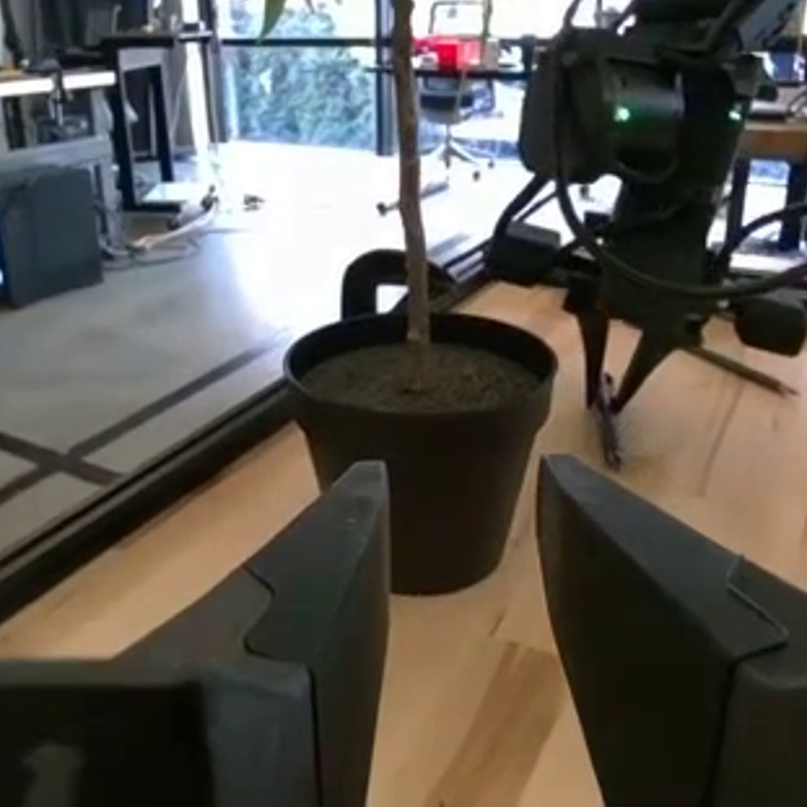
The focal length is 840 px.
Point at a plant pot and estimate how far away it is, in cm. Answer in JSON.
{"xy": [452, 455], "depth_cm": 33.4}
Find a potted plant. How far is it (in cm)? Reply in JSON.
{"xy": [421, 387], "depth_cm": 38.1}
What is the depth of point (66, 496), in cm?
203.4
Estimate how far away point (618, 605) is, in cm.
7.8
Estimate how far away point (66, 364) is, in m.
2.832
